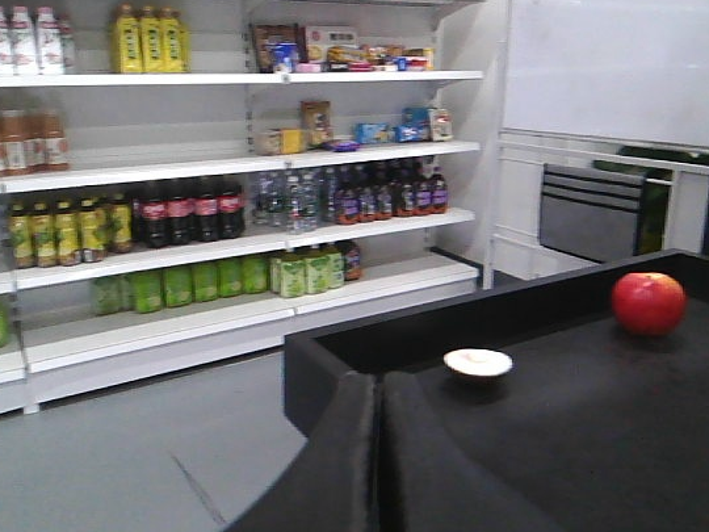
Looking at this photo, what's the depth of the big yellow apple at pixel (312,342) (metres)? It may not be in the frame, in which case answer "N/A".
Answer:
N/A
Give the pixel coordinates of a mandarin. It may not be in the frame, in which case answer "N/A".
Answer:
N/A
Quick one: depth of the surface at (146,276) (metres)?
Answer:
2.48
Where in the image do you see an apple, and how far from the camera (in metres)? It may not be in the frame, in which case answer "N/A".
Answer:
(649,302), 0.87 metres
When you look at this photo, can you tell me which of the two, the surface at (561,352) or the surface at (85,40), is positioned farther away from the camera that took it?
Answer:
surface at (85,40)
